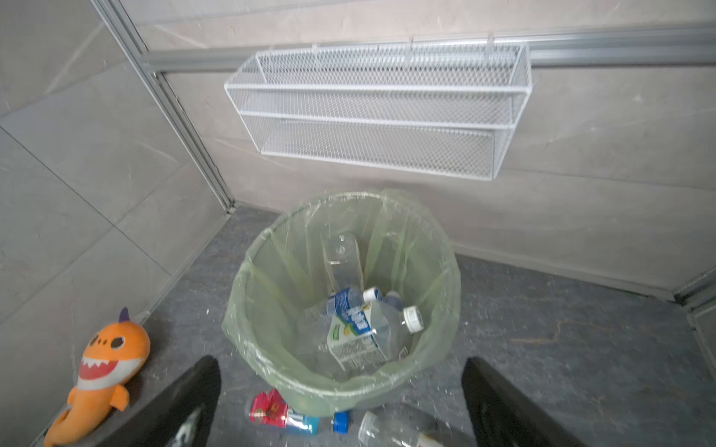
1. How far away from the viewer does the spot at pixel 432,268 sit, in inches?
12.7 inches
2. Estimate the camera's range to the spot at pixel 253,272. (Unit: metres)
0.327 metres
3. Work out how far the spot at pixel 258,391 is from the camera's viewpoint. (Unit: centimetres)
48.8 centimetres
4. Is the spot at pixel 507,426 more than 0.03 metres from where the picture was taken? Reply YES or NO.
YES
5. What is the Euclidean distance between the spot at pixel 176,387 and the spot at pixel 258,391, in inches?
19.8 inches
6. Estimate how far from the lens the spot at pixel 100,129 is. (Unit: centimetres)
54.3 centimetres
